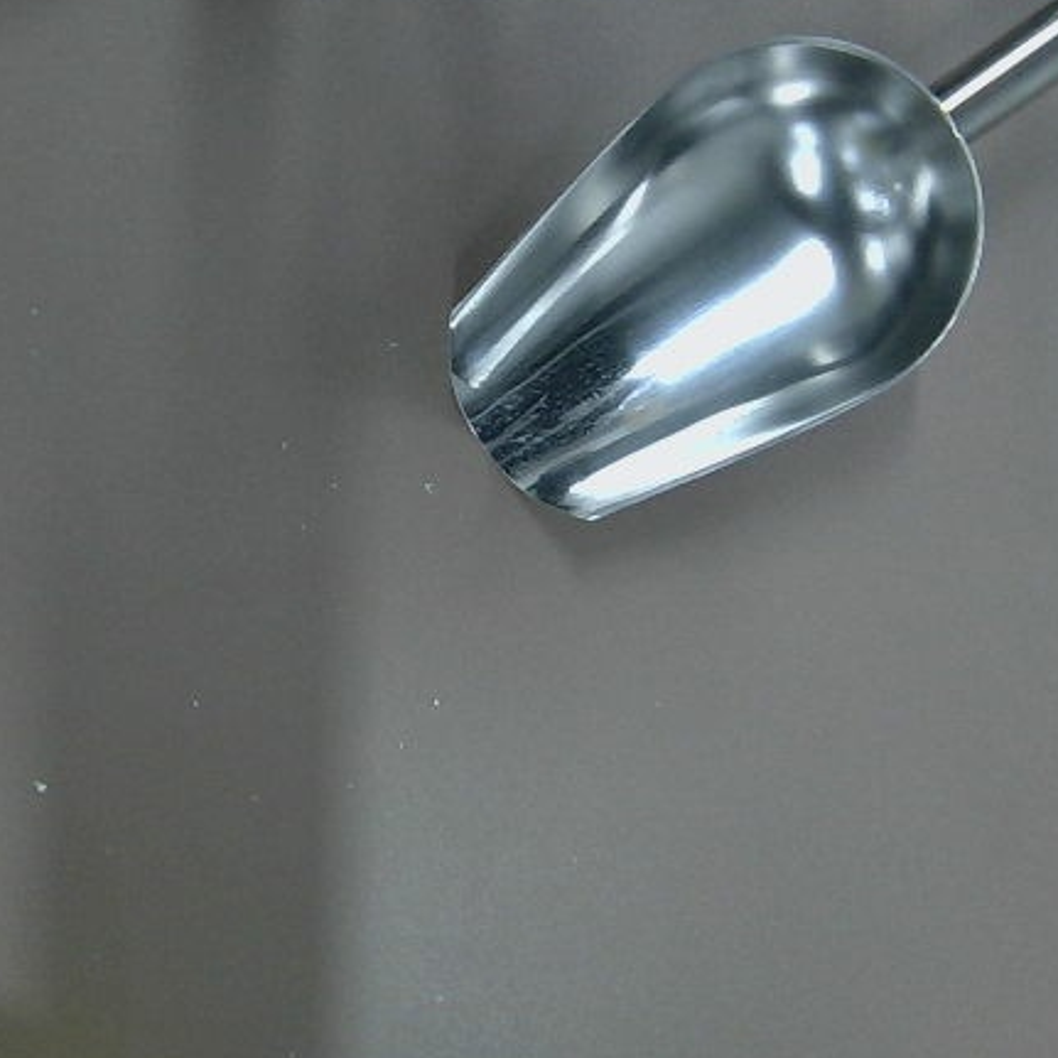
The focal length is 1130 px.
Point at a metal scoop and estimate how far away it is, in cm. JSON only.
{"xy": [762, 254], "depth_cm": 30.8}
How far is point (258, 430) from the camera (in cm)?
33.0
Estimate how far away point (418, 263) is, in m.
0.330
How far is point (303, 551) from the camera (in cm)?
33.0
